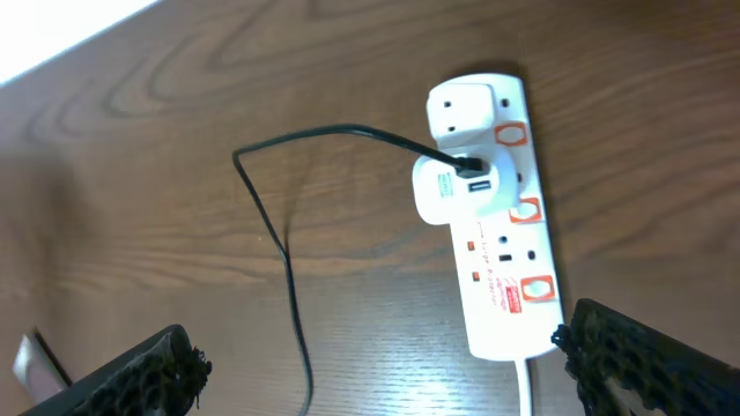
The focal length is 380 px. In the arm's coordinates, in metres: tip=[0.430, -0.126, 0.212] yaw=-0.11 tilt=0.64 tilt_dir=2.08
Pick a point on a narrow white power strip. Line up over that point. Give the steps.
Narrow white power strip: pixel (489, 206)
Where the gripper would land: (474, 274)
Error right in the picture: about 0.014 m
Error up in the picture: about 0.048 m
Picture right, in the arm's axes = (cos(yaw), sin(yaw)) = (cos(-0.11), sin(-0.11)) = (0.994, -0.110)
Picture up, in the arm's axes = (-sin(yaw), cos(yaw)) = (0.110, 0.994)
Move = error right * picture right + error up * picture up = 0.014 * (0.994, -0.110) + 0.048 * (0.110, 0.994) = (0.019, 0.046) m
Goal = tip + move = (0.430, -0.126) + (0.019, 0.046) = (0.449, -0.080) m
Length of the move = sqrt(0.019^2 + 0.046^2) = 0.050 m
Lined up to begin with (within 0.02 m)? 0.050 >= 0.02, so no
